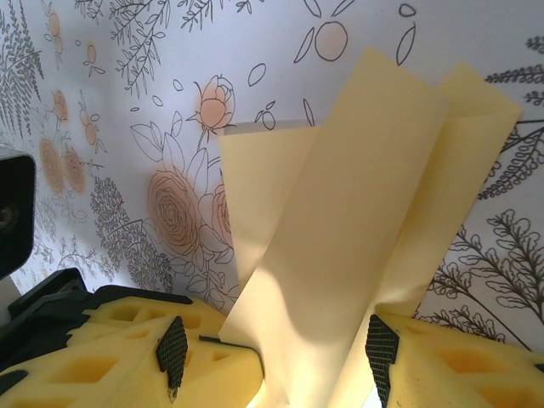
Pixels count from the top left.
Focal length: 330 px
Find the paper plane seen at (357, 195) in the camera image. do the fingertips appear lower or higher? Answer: lower
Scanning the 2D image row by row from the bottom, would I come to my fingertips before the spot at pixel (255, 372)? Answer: no
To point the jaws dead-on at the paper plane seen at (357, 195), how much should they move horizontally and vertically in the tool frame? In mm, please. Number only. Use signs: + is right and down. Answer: 19, -39
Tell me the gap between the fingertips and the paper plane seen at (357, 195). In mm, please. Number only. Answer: 44
